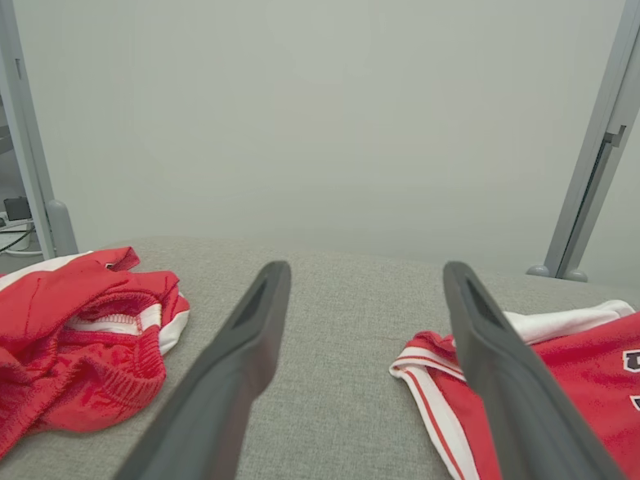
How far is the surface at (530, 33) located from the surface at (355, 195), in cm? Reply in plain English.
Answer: A straight line from the surface at (530, 33) to the surface at (355, 195) would be 37.0 cm long.
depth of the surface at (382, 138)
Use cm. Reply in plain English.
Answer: The distance between the lens and the surface at (382, 138) is 66.3 cm.
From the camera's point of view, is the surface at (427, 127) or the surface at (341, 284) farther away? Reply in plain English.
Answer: Comparing how far the surface at (341, 284) and the surface at (427, 127) are from the camera, the farther is the surface at (427, 127).
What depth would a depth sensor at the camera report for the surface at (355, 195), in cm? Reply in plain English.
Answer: The surface at (355, 195) sits 71.9 cm from the camera.
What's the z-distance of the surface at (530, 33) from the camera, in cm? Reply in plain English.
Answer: In this image, the depth of the surface at (530, 33) is roughly 54.6 cm.
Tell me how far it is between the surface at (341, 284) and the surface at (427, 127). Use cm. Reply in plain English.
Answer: The estimated distance from the surface at (427, 127) to the surface at (341, 284) is 37.2 cm.
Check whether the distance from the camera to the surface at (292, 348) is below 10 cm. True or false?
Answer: False
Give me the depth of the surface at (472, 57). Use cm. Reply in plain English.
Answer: In this image, the depth of the surface at (472, 57) is roughly 58.0 cm.
